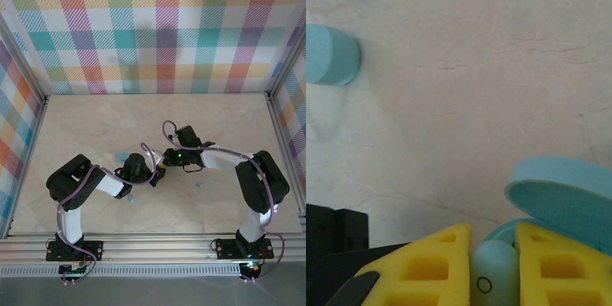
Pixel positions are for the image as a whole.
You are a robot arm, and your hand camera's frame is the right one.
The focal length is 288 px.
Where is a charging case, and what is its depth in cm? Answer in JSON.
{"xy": [602, 211], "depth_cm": 8.4}
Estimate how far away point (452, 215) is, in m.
0.16
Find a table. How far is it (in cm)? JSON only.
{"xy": [515, 80], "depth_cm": 14.5}
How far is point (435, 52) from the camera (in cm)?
17.1
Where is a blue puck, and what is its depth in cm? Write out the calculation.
Location: (321, 54)
Edges: (320, 84), (326, 25)
Size in pixels = √((326 − 320)² + (84 − 25)²) = 59 px
True size ≈ 3.9 cm
Depth = focal length × true size / size in pixels = 288 × 3.9 / 59 = 19.0 cm
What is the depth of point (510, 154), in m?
0.15
